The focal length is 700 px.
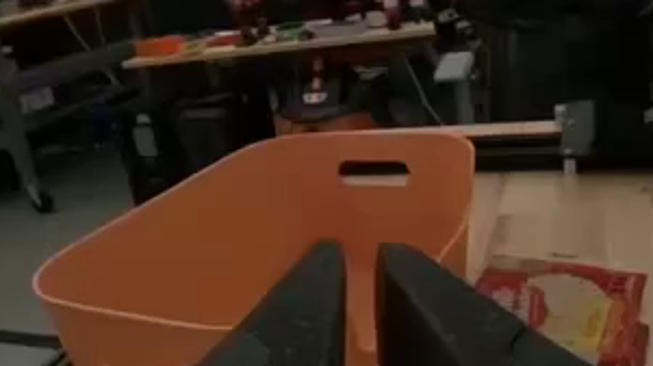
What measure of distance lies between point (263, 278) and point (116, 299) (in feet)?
0.506

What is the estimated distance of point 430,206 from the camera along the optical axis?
517 mm

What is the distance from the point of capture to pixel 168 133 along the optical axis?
368.2cm

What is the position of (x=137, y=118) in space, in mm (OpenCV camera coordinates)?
(-1012, -350, 3723)

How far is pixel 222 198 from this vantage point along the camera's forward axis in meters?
0.522

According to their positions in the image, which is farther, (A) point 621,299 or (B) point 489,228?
(B) point 489,228

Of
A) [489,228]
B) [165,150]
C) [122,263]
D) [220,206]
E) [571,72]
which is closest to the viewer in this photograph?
[122,263]

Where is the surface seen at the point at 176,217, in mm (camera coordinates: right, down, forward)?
(-102, 23, 475)

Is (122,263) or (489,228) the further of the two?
(489,228)

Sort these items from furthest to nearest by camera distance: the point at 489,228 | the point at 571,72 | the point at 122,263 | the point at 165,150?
the point at 165,150 → the point at 571,72 → the point at 489,228 → the point at 122,263

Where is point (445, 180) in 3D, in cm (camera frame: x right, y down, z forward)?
(8.4, -0.2, 50.3)

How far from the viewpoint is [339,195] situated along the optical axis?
1.825ft

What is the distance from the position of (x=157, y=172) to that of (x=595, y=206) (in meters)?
3.305

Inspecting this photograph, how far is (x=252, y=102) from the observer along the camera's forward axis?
3738 millimetres

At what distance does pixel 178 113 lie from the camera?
3632 millimetres

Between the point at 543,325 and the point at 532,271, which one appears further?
the point at 532,271

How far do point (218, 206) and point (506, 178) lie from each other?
364 millimetres

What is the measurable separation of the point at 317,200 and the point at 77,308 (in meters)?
0.268

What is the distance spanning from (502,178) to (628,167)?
0.415 ft

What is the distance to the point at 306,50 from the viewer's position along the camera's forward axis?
326.9cm

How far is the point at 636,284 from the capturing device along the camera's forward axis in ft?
1.602

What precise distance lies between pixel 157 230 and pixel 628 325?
30.5 cm

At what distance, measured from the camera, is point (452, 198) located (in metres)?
0.497
